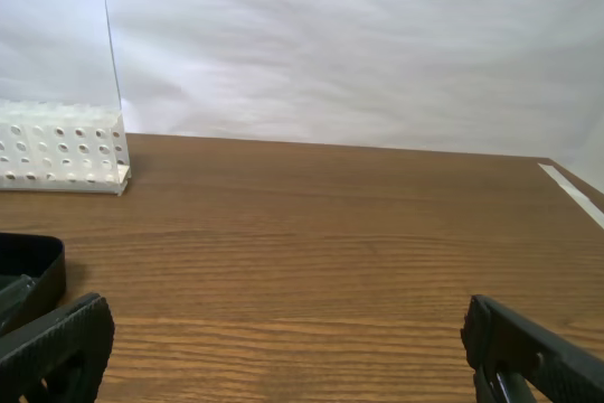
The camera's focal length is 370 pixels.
<question>Range to the white rack seen at column 24, row 146?</question>
<answer>The camera sees the white rack seen at column 24, row 146 at a depth of 408 mm.</answer>
<question>Estimate how far the white rack seen at column 24, row 146 sits to the left or right of the gripper tips.</question>
<answer>The sideways correction needed to align the end effector with the white rack seen at column 24, row 146 is 301 mm left.</answer>
